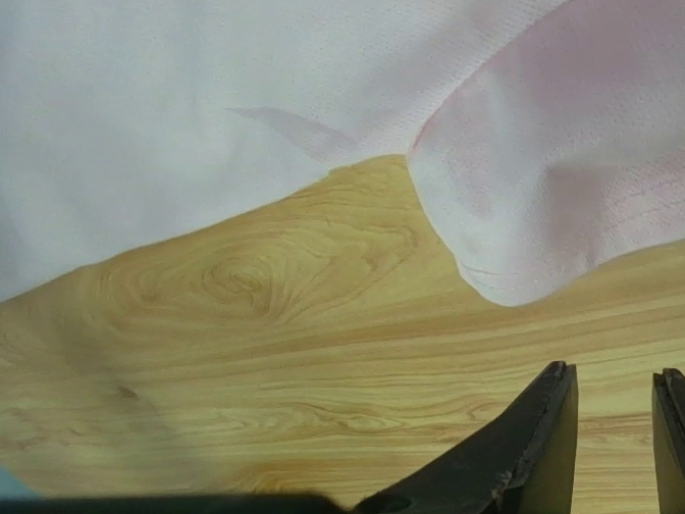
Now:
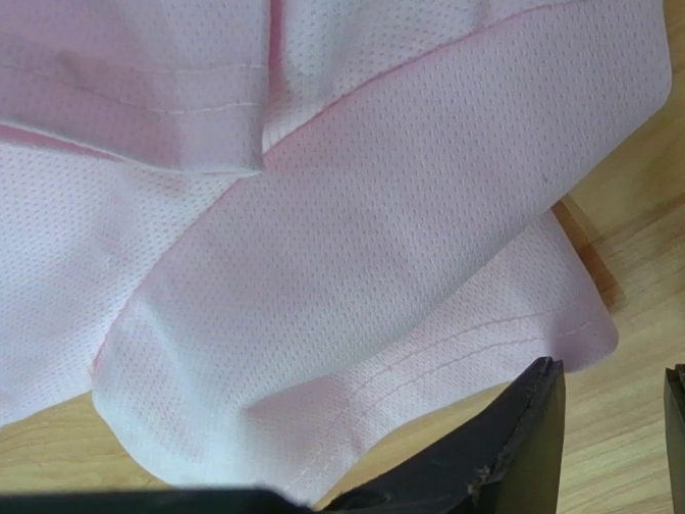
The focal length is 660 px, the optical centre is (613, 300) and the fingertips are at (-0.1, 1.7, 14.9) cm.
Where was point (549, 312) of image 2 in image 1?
out of view
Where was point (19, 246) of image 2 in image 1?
[408, 11]
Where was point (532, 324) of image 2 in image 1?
out of view
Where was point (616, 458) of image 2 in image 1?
out of view
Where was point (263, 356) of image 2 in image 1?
[584, 121]
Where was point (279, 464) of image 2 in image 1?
[538, 243]
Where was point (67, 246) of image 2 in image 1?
[444, 17]
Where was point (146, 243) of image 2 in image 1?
[510, 21]
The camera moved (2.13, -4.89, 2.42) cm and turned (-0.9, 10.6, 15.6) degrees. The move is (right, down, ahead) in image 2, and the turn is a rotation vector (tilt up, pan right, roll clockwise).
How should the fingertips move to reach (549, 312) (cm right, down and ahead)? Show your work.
In image 1: out of view, so can't triangulate
Depth ~ 15.0 cm
Right of the camera = (x - centre x) * depth / focal length = (549 - 613) * 15.0 / 660 = -1.5 cm
Down from the camera = (y - centre y) * depth / focal length = (312 - 300) * 15.0 / 660 = 0.3 cm
From the fingertips = (right, down, depth) - fingertips = (-1.5, 0.3, 15.0) - (-0.1, 1.7, 14.9) = (-1.4, -1.4, 0.1) cm
Would the fingertips close on that exact spot? maybe
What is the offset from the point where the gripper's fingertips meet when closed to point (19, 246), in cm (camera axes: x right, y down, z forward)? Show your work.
In image 1: (408, 11)
Lens distortion: small
Without the rotation = (408, 11) rotated by (0.9, -10.6, -15.6) degrees = (182, 61)
Parallax in y = 61 - 246 = -185 px
Pixels from centre = 61 - 300 = -239 px
Depth = (focal length * move down - pixels from centre * move ahead) / parallax = (660 * (-4.89) - (-239) * 2.42) / (-185) = (-3227.4 - (-578.38)) / (-185) = -2649.02 / (-185) = 14.3 cm
Right of the camera ~ -13.1 cm
Down from the camera ~ -1.2 cm
From the fingertips = (right, down, depth) - fingertips = (-13.1, -1.2, 14.3) - (-0.1, 1.7, 14.9) = (-13.0, -2.9, -0.6) cm
Would the fingertips close on that exact spot? no
